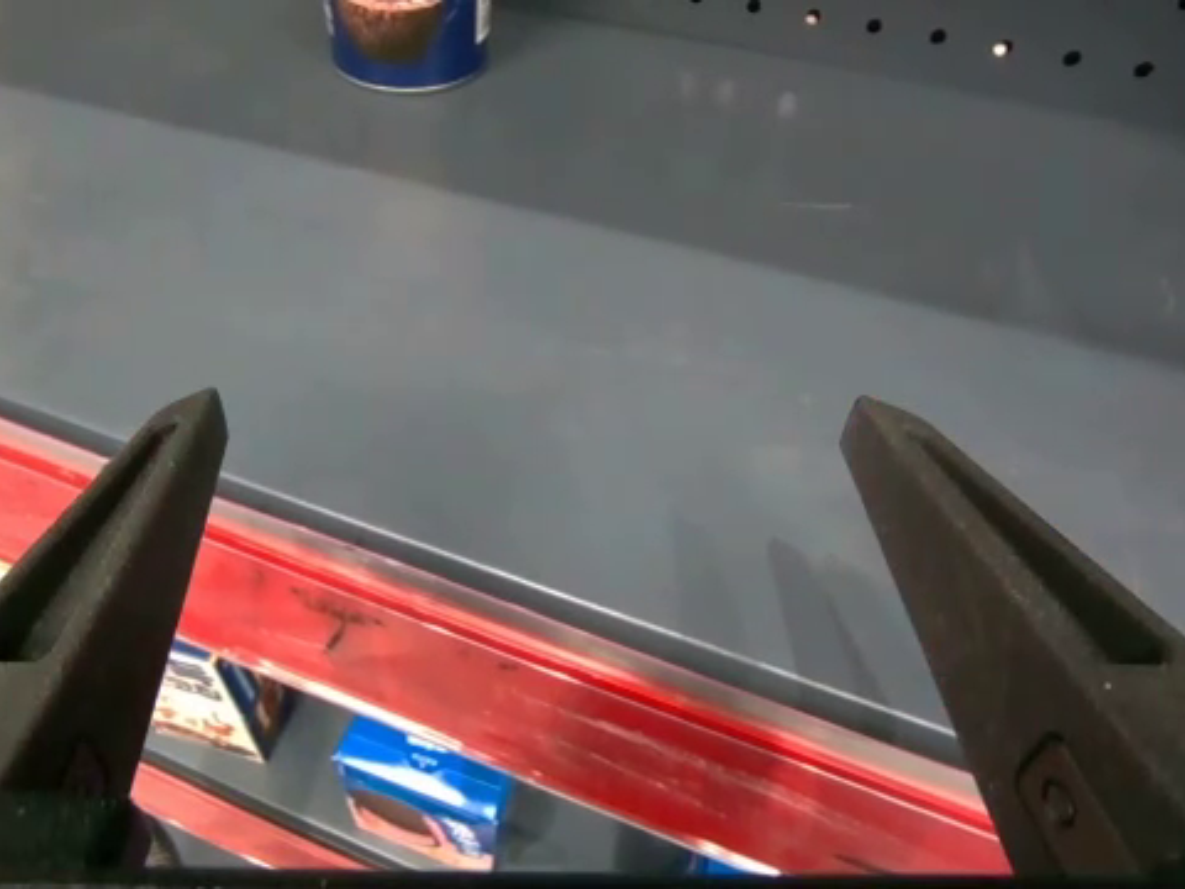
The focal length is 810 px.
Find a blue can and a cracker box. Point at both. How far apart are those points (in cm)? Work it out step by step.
Blue can: pixel (406, 40), depth ~ 28.3 cm
Cracker box: pixel (428, 798), depth ~ 43.3 cm
Offset across the image ~ 33.4 cm
Depth offset = 43.3 - 28.3 = 15.0 cm
Distance = sqrt(offset across the image**2 + depth offset**2) = sqrt(33.4**2 + 15.0**2) = 36.6 cm
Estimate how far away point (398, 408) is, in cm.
20.2
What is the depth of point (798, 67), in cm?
30.4
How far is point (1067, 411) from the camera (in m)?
0.201
